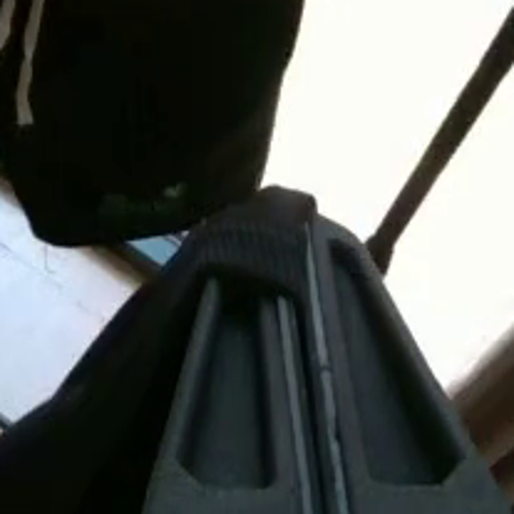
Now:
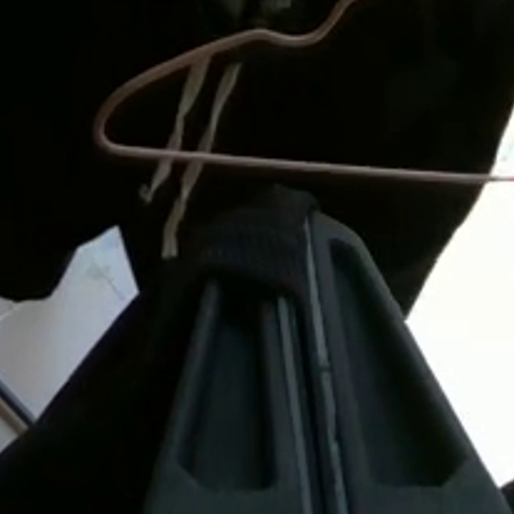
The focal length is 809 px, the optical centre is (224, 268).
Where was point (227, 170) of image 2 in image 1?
[68, 25]
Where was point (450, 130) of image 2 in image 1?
out of view
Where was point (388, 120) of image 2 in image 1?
out of view
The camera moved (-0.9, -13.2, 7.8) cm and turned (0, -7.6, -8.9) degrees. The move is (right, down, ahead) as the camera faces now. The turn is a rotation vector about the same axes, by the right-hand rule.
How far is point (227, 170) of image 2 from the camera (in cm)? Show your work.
In image 1: (68, 25)
Lens distortion: small
Corrected for the turn = (68, 25) rotated by (0, 7.6, 8.9) degrees = (215, 16)
Disparity in y = 16 - 170 = -154 px
Pixels from centre = 16 - 268 = -252 px
Depth = (focal length * move down - pixels from centre * move ahead) / disparity = (809 * (-13.2) - (-252) * 7.8) / (-154) = (-10678.8 - (-1965.6)) / (-154) = -8713.2 / (-154) = 56.6 cm
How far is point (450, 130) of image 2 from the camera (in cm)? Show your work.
In image 1: out of view, so can't triangulate
Estimated depth ~ 56.9 cm
